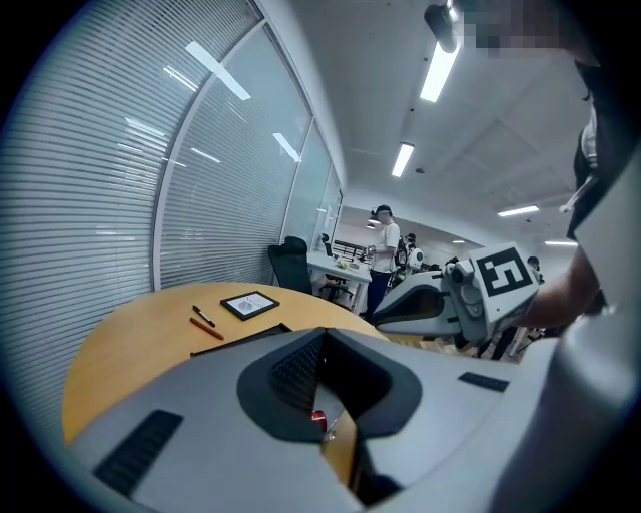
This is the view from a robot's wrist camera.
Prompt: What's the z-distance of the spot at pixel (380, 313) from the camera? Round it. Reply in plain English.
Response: Relative to the camera, the spot at pixel (380, 313) sits at a depth of 0.19 meters.

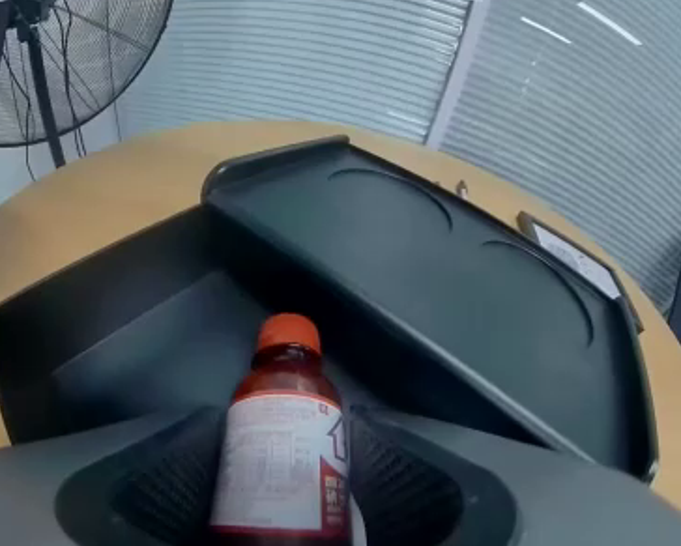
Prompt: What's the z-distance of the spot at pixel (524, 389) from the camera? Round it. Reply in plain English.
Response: Relative to the camera, the spot at pixel (524, 389) sits at a depth of 0.10 meters.

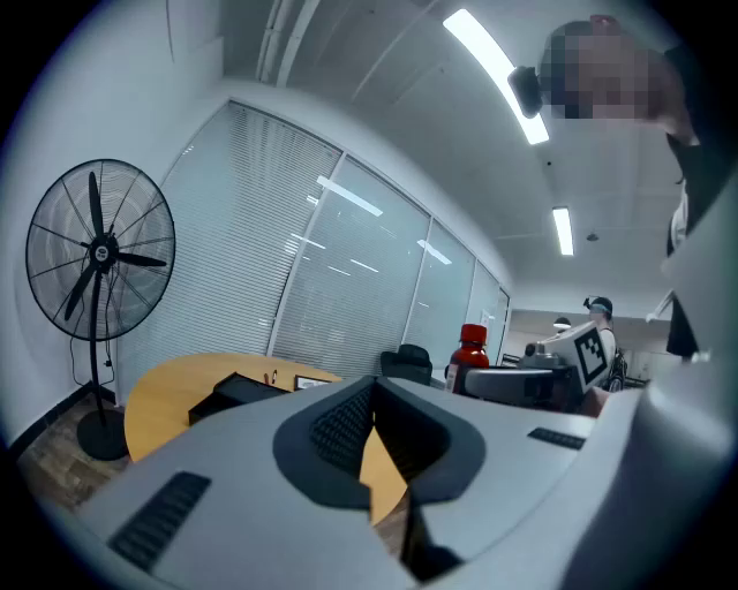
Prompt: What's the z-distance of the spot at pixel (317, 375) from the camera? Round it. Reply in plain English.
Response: Relative to the camera, the spot at pixel (317, 375) sits at a depth of 0.95 meters.

